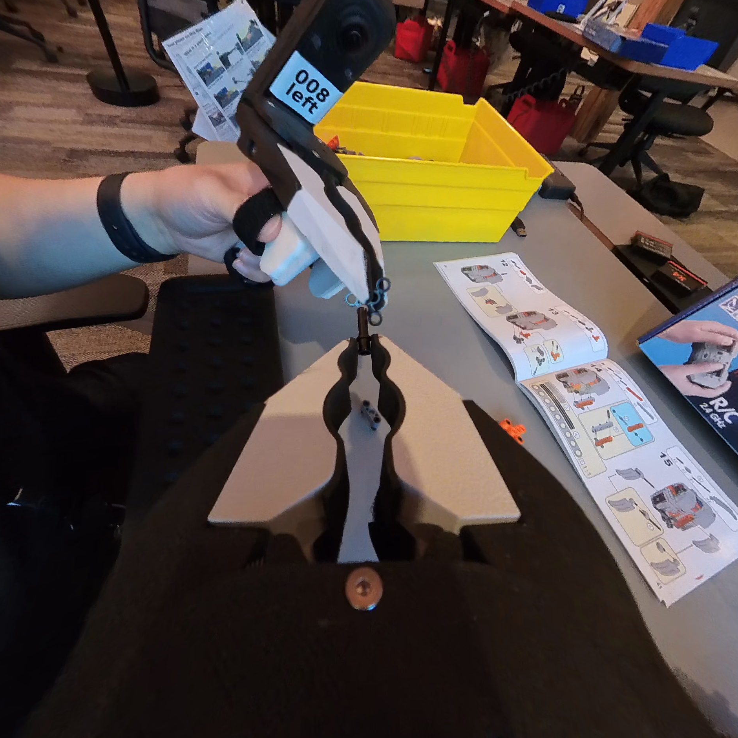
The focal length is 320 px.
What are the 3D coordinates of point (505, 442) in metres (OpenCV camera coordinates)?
(0.035, 0.019, 0.081)

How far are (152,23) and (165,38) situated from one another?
58mm

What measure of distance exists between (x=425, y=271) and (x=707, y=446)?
329 mm

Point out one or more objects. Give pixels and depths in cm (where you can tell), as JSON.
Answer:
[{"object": "small grey beam", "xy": [370, 412]}, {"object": "black chair seat", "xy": [212, 358], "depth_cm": 25.0}, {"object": "short black pin", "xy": [362, 322], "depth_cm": 15.2}, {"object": "grey table", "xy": [441, 318], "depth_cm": 34.4}]

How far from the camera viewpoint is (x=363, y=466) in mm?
242

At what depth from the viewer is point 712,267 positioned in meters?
0.500

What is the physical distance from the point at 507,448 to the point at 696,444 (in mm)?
358

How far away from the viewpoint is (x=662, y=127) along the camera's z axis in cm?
212.3

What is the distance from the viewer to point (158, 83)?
218.6 centimetres

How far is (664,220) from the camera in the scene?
2234 mm

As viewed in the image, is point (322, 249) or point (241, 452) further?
point (322, 249)

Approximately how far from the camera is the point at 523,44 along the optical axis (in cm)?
242.5

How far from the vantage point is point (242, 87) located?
1136 mm

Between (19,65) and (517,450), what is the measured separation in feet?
11.765

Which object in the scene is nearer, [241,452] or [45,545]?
[241,452]

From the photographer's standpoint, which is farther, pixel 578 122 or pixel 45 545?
pixel 578 122

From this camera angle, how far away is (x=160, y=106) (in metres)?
2.005

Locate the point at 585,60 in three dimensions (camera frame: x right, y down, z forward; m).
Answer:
(1.189, -1.702, 1.740)
